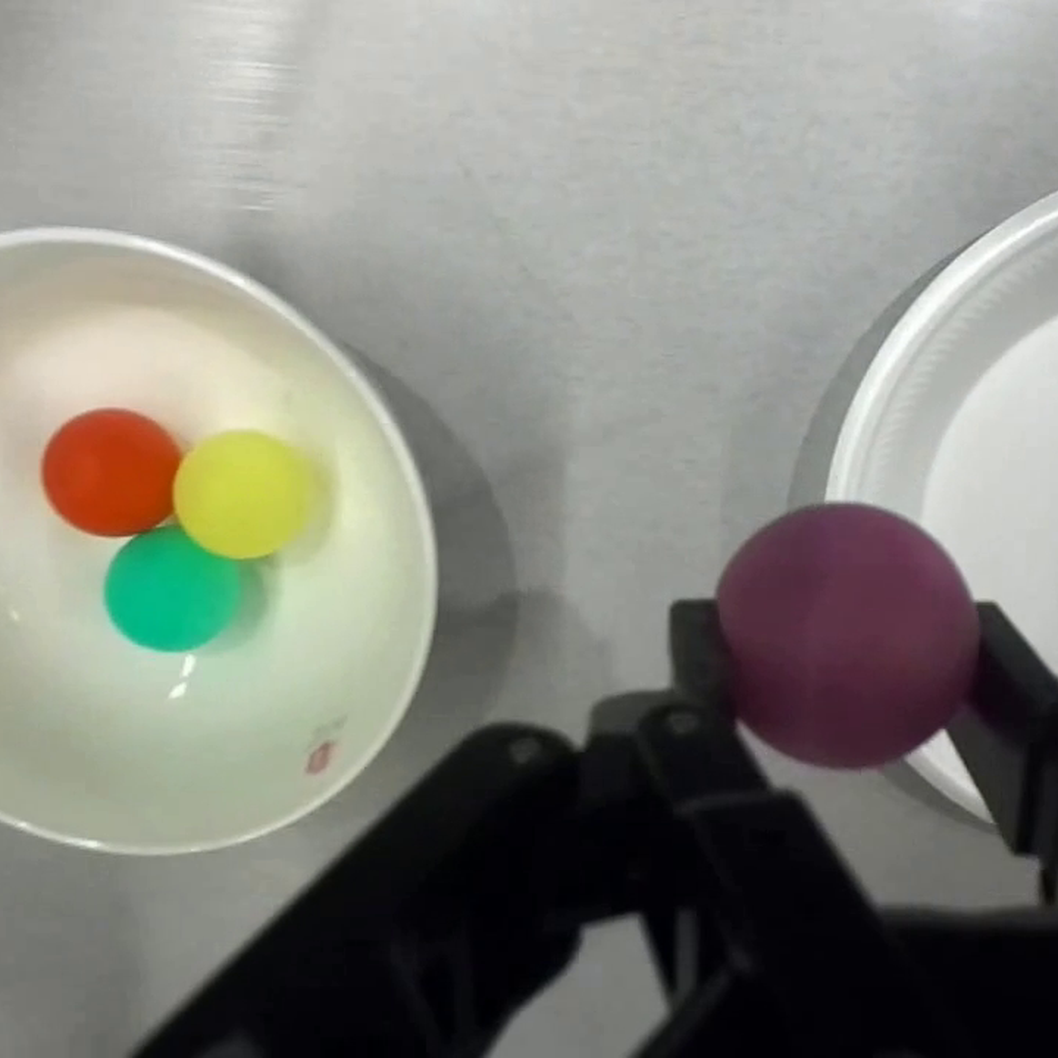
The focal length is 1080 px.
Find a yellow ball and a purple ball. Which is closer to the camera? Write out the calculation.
Yellow ball: at (246, 494), depth ≈ 32.2 cm
Purple ball: at (847, 635), depth ≈ 15.1 cm
Compare the depths: 15.1 < 32.2
Closer to the camera: purple ball
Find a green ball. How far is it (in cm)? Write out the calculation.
Position in the image: (174, 589)
Edge pixels: (112, 560), (228, 627)
Size in the image = √((228 − 112)² + (627 − 560)²) = 134 px
Real size ≈ 4.0 cm
Depth = focal length × real size ÷ size in the image = 1080 × 4.0 ÷ 134 = 32.2 cm
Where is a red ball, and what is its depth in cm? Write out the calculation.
Position in the image: (112, 472)
Edge pixels: (99, 535), (119, 408)
Size in the image = √((119 − 99)² + (535 − 408)²) = 129 px
Real size ≈ 3.9 cm
Depth = focal length × real size ÷ size in the image = 1080 × 3.9 ÷ 129 = 32.7 cm
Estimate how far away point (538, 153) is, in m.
0.333
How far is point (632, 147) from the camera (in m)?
0.331
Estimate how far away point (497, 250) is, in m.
0.341
